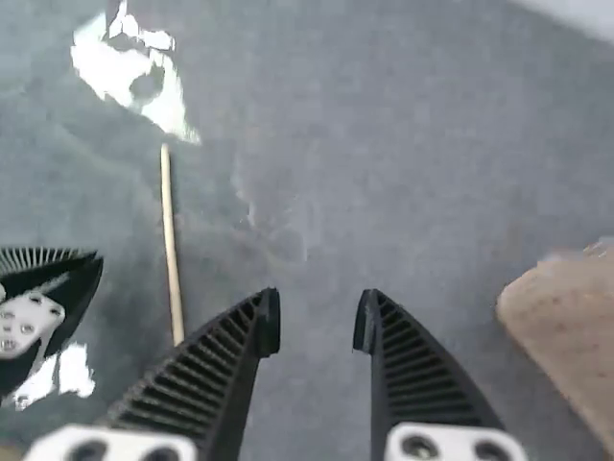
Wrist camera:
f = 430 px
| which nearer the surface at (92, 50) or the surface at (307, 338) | the surface at (307, 338) |
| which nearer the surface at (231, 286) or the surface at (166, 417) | the surface at (166, 417) |
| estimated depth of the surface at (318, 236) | 29.9 centimetres |
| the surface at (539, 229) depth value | 30.6 centimetres |
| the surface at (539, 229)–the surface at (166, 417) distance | 29.4 centimetres |
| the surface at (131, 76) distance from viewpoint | 33.7 centimetres |
